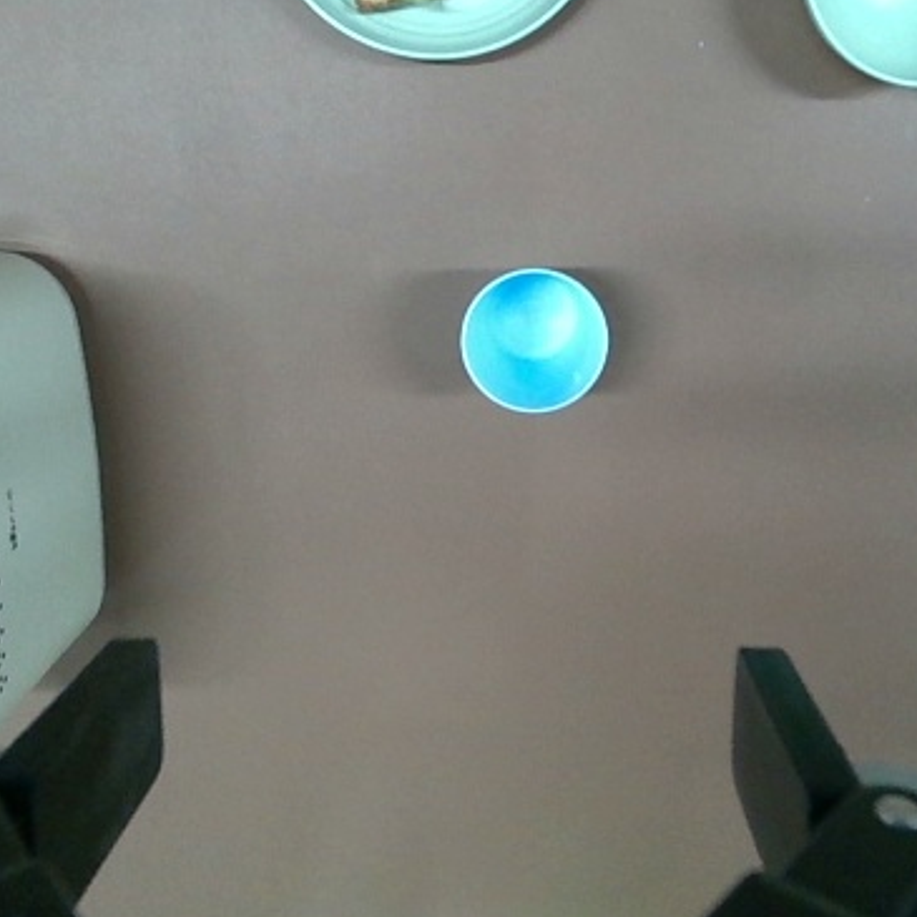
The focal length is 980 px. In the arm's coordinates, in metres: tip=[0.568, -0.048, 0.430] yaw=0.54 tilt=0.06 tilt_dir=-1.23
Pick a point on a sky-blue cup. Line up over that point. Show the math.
Sky-blue cup: pixel (533, 340)
Where the gripper would land: (502, 332)
Error right in the image: about 0.019 m
Error up in the image: about -0.005 m
Image right, in the arm's axes = (cos(yaw), sin(yaw)) = (cos(0.54), sin(0.54)) = (0.858, 0.514)
Image up, in the arm's axes = (-sin(yaw), cos(yaw)) = (-0.514, 0.858)
Move = error right * image right + error up * image up = 0.019 * (0.858, 0.514) + (-0.005) * (-0.514, 0.858) = (0.019, 0.005) m
New position = tip + move = (0.568, -0.048) + (0.019, 0.005) = (0.587, -0.043) m
Length of the move = sqrt(0.019^2 + 0.005^2) = 0.01965 m
Lined up before moving (within 0.02 m)? 0.01965 < 0.02, so yes
